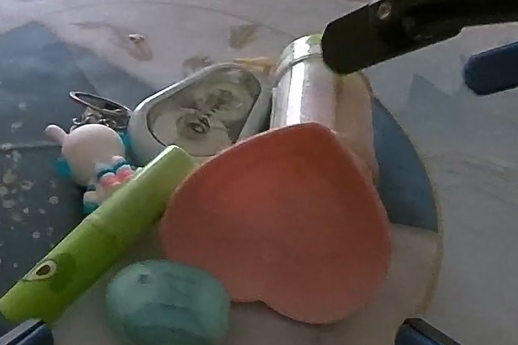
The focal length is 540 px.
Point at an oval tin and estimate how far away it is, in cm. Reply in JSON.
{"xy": [196, 113], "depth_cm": 22.4}
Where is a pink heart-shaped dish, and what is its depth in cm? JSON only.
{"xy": [282, 220], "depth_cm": 16.8}
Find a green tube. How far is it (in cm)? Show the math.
Location: (96, 235)
Edge pixels: (82, 221), (119, 259)
Span in pixels = sqrt((119 - 82)**2 + (259 - 221)**2) = 53 px
Actual span ~ 1.7 cm
Distance from the camera = focal length * actual span / span in pixels = 540 * 1.7 / 53 = 17.3 cm
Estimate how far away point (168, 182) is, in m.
0.17
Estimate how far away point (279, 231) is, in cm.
16.9
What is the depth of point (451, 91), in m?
0.31
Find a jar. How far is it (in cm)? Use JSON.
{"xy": [318, 91], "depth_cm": 21.2}
